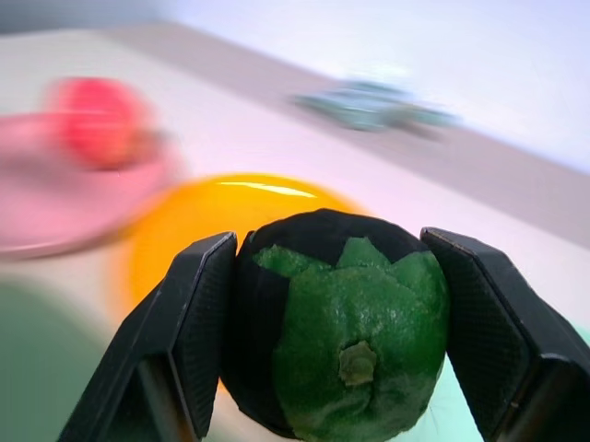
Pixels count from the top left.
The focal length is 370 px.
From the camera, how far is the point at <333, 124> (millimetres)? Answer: 484 millimetres
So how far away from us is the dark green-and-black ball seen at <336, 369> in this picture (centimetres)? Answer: 6.8 centimetres
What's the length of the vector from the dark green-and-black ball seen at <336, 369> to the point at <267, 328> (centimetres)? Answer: 1.6 centimetres
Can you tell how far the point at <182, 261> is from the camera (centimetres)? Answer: 7.7 centimetres
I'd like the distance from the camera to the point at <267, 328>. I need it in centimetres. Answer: 7.4 centimetres
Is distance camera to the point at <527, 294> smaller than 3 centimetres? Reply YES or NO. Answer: NO
